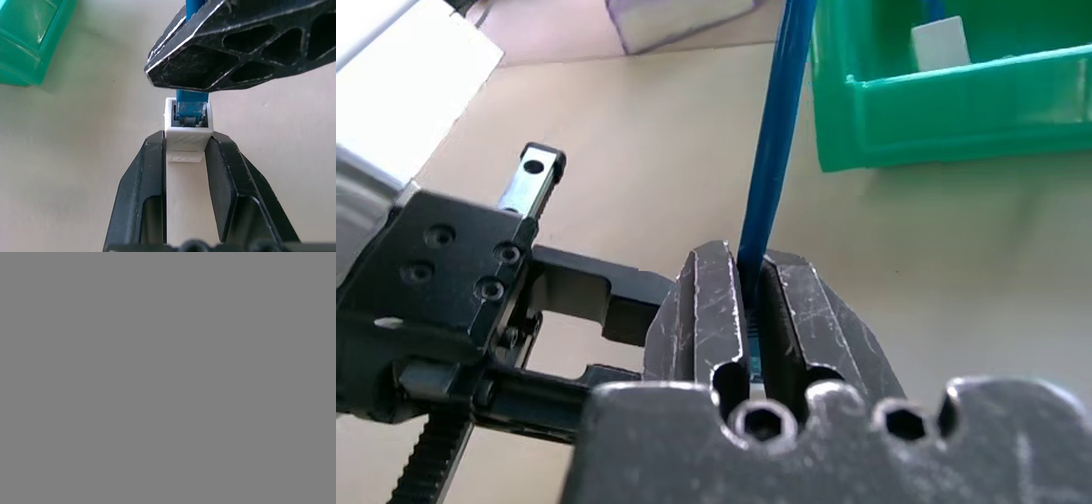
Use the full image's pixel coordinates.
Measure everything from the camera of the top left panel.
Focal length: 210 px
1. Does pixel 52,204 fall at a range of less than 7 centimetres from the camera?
No
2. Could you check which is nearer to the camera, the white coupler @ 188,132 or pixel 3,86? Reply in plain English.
For the white coupler @ 188,132 versus pixel 3,86, closer to the camera is the white coupler @ 188,132.
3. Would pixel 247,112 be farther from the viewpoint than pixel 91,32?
No
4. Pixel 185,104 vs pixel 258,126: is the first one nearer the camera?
Yes
